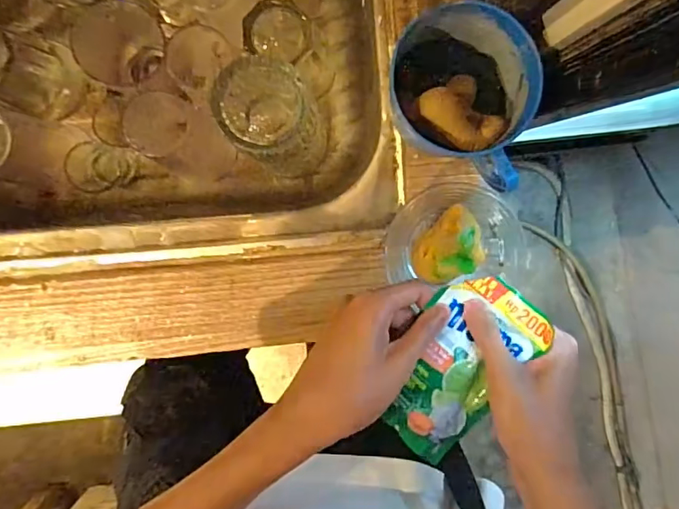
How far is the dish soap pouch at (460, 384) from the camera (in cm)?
37.5
